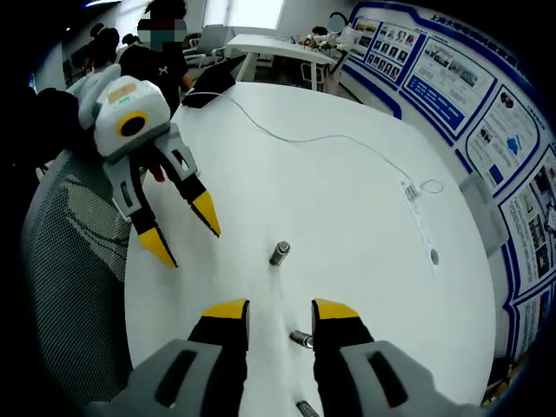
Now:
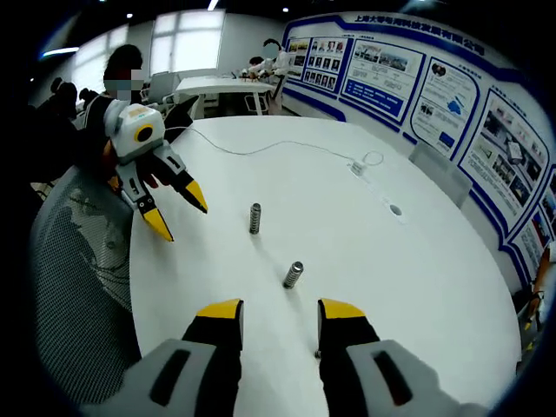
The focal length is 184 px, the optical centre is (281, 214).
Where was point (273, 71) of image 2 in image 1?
[335, 45]
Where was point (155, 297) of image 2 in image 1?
[153, 317]
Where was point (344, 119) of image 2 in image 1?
[400, 114]
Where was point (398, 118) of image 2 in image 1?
[455, 132]
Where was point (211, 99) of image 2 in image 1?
[265, 59]
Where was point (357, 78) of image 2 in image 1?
[422, 77]
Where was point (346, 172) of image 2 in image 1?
[397, 191]
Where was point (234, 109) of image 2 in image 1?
[287, 75]
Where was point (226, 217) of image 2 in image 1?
[248, 235]
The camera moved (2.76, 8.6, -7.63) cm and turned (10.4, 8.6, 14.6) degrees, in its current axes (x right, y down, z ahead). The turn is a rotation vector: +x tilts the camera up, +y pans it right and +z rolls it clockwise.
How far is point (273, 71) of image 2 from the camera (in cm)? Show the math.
Same point in image 1: (335, 45)
Lens distortion: too large to triangulate
Depth ≈ 190.9 cm
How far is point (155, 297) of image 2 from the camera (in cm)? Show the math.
Same point in image 1: (153, 317)
Lens distortion: too large to triangulate
Depth ≈ 19.1 cm
